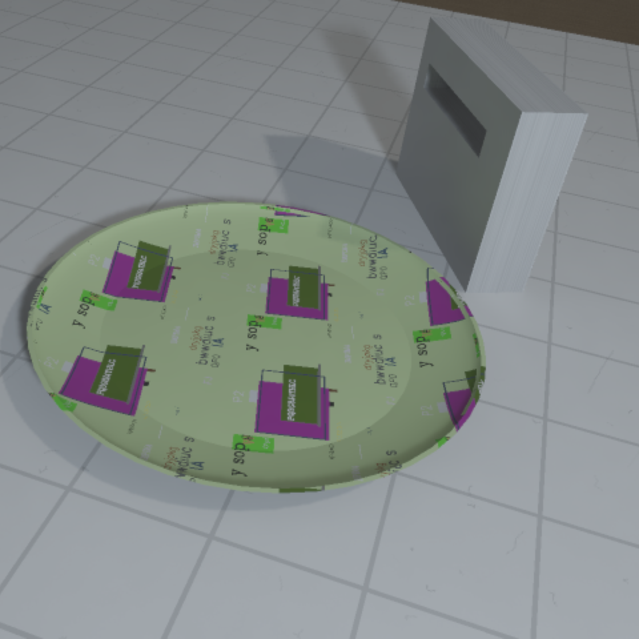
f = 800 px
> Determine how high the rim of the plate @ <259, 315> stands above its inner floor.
About 1.1 cm.
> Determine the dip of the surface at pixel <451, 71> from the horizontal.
About 90°.
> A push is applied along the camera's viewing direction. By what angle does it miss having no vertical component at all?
About 37°.
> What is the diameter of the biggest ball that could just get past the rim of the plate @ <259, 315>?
About 18.6 cm.
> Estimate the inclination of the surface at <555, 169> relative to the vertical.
About 0°.
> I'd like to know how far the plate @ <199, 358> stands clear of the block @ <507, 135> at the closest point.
About 1.8 cm.
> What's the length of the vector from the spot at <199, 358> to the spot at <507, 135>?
About 16.4 cm.
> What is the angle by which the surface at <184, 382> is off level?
About 0°.
